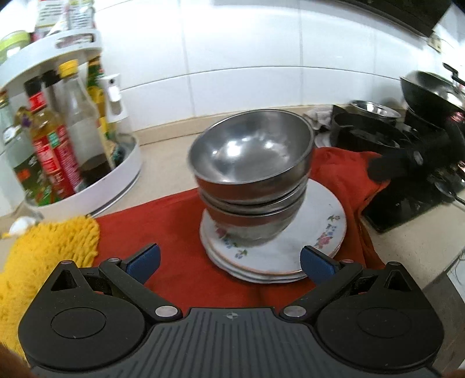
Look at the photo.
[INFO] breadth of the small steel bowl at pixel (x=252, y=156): 4 in
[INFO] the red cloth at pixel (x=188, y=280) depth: 8 in
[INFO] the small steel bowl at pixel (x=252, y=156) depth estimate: 8 in
